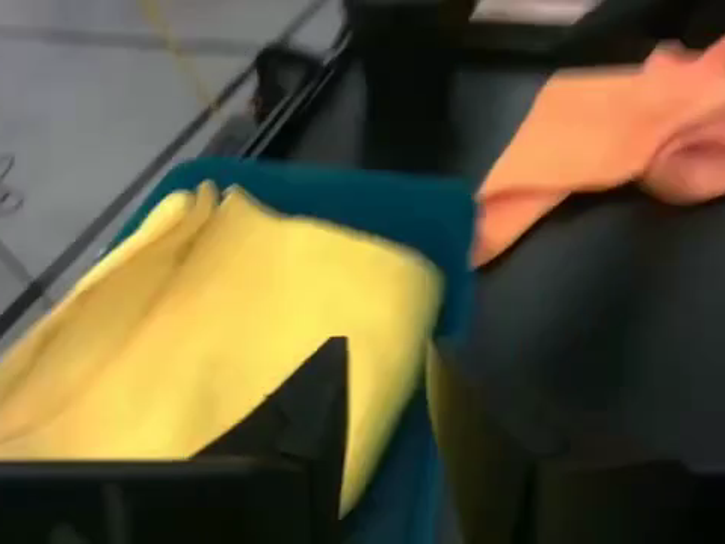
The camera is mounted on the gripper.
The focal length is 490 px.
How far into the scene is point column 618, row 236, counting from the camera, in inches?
12.7
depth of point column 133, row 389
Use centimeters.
21.6
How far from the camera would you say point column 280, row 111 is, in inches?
16.9
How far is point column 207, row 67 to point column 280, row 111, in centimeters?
227.0
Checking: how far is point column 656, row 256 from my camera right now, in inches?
12.2
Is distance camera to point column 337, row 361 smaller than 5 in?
yes
